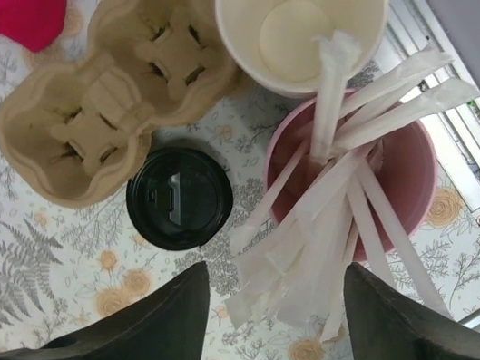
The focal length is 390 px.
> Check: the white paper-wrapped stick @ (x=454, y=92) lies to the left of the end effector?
no
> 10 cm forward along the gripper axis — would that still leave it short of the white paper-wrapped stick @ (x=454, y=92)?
no
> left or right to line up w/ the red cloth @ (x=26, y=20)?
It's left for the red cloth @ (x=26, y=20).
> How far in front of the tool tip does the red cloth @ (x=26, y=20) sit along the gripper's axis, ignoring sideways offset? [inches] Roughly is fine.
11 in or so.
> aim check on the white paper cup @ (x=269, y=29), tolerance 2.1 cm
yes
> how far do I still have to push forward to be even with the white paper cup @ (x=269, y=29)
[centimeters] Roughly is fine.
Roughly 22 cm.
